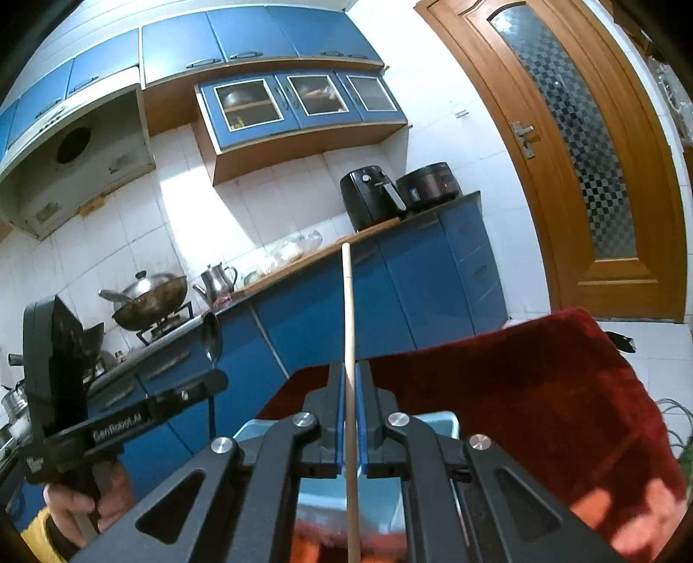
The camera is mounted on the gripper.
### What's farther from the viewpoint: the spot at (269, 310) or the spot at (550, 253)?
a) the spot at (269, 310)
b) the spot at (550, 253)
b

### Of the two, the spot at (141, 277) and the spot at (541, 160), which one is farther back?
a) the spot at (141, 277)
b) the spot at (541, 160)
b

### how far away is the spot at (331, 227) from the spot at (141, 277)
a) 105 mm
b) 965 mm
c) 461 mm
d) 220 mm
b

